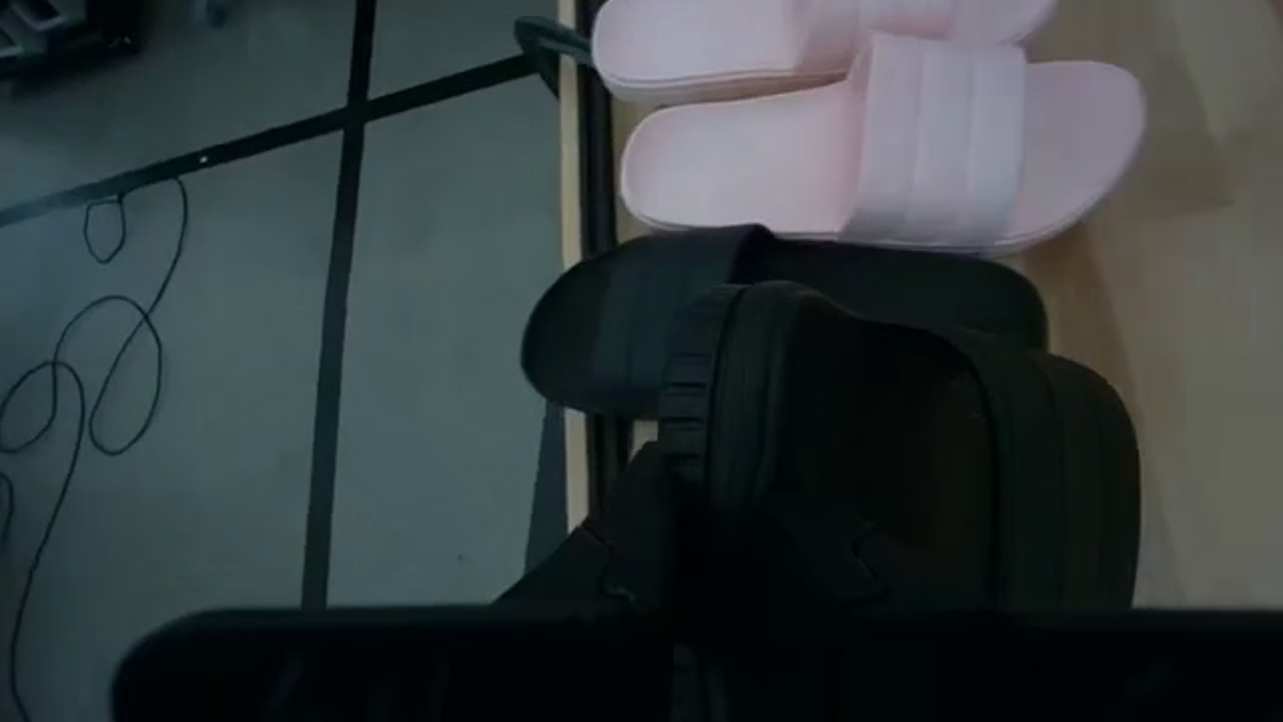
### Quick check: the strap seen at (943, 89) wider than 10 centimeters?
Nope

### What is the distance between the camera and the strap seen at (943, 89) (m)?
~0.290 meters

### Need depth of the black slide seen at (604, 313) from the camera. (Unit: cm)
~32.2 centimeters

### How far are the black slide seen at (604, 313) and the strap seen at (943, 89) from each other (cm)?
~18.6 centimeters

